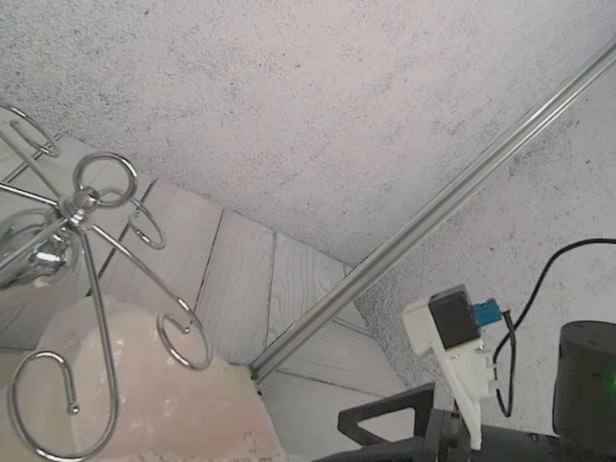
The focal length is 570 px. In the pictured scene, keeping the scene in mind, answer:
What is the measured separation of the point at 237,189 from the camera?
0.682m

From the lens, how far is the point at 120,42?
456 millimetres

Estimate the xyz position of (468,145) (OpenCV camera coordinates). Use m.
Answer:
(0.255, -0.129, 0.890)

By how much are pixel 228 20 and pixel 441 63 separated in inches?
12.43

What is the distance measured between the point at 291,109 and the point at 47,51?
10.31 inches

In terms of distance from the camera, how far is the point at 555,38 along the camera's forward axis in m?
0.780

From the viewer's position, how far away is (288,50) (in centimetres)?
55.3

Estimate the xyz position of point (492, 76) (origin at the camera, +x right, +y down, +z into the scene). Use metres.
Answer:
(0.259, -0.203, 0.774)

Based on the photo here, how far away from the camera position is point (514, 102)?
85.5cm

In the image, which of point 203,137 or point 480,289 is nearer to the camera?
point 203,137

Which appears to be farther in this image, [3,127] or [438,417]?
[3,127]

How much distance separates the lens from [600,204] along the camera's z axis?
0.865 metres

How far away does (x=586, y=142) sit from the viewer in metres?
0.885

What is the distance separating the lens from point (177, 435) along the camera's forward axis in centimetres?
45.0

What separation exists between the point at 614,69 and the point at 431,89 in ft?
1.209

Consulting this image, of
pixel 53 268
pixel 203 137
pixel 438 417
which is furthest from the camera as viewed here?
pixel 203 137

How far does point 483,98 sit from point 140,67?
515mm

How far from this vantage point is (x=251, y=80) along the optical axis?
1.835 feet

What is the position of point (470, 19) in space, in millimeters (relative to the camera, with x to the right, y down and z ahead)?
(197, -238, 658)

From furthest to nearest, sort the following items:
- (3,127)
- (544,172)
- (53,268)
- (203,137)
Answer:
(544,172) > (203,137) > (3,127) > (53,268)

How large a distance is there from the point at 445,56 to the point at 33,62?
18.28 inches

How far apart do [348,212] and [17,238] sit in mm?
583

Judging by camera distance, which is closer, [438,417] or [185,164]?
[438,417]
